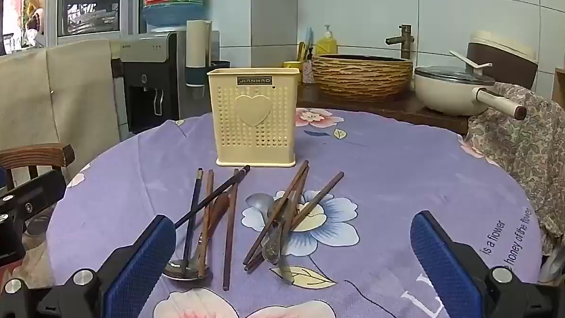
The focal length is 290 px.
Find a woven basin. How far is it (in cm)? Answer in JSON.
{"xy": [372, 77], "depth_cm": 91.5}
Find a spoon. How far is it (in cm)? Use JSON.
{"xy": [216, 215], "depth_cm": 32.6}
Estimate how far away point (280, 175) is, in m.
0.45
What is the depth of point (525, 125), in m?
0.67
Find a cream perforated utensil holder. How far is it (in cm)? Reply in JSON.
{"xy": [252, 101], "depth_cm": 44.5}
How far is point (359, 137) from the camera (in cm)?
61.3
